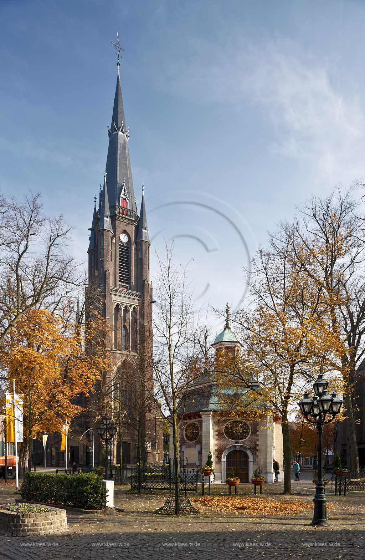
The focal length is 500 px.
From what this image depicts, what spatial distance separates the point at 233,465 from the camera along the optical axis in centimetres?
3397

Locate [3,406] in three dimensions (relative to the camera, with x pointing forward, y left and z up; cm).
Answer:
(3072, 1095, -772)

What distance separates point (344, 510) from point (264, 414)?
802 cm

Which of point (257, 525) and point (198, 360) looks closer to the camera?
point (257, 525)

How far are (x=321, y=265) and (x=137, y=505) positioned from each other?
596 inches

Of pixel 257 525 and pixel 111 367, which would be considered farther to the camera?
pixel 111 367

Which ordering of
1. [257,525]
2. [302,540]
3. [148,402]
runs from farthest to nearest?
1. [148,402]
2. [257,525]
3. [302,540]

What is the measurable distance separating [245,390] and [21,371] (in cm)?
1541

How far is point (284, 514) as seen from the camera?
59.1 feet

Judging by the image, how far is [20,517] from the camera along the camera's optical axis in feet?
44.6

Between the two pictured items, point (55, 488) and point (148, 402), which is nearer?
point (55, 488)

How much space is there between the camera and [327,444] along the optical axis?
255ft

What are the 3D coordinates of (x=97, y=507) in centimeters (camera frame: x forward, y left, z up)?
(1747, 296, -791)

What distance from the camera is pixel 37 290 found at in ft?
113

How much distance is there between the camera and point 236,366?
84.6 feet

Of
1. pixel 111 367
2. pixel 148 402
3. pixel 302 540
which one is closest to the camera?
pixel 302 540

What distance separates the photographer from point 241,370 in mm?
26234

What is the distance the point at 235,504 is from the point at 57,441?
59870 millimetres

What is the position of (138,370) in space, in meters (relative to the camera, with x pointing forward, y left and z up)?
(34.22, 3.03, -6.19)

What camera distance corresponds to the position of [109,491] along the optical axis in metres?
17.9

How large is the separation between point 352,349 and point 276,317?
5028mm

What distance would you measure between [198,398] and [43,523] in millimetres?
24374

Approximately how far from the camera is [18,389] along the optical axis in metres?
29.2
